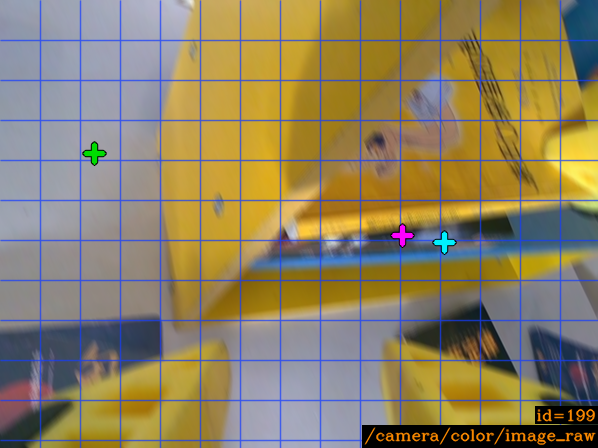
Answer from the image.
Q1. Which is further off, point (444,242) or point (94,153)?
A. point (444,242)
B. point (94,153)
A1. B

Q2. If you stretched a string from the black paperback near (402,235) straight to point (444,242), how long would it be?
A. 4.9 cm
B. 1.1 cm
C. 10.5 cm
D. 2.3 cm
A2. A

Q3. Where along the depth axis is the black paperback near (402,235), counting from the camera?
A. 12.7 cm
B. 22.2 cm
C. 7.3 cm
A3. B

